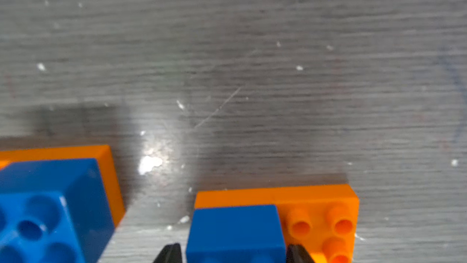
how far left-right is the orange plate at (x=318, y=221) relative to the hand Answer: Right by 2.8 cm
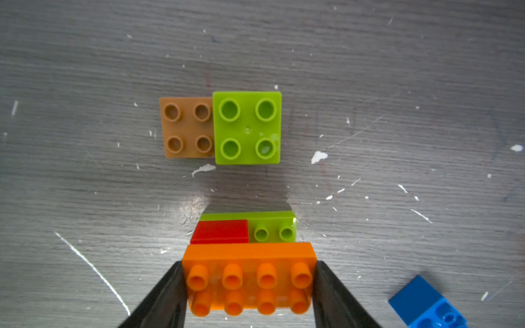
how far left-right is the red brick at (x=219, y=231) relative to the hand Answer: Left by 2.2 cm
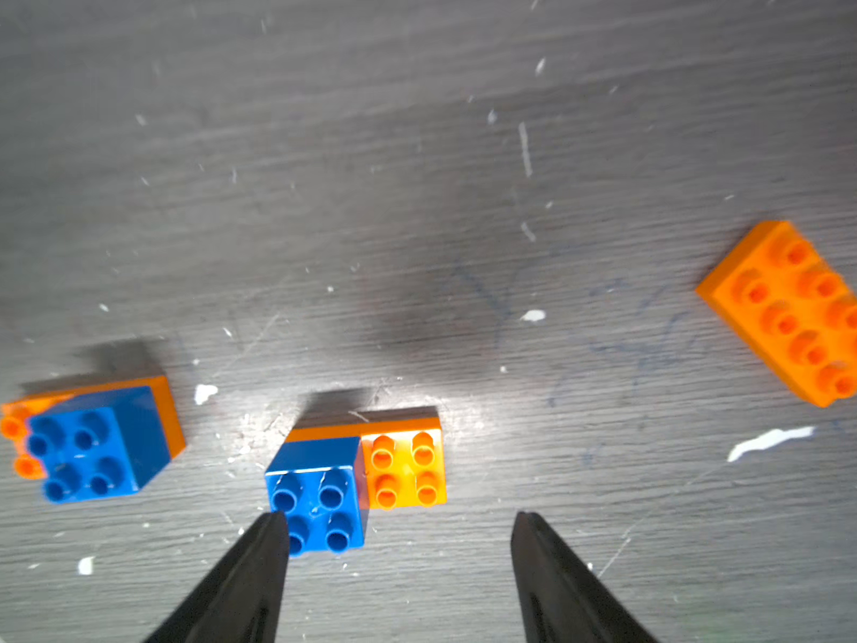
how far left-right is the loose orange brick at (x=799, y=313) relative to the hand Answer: Right by 13.1 cm
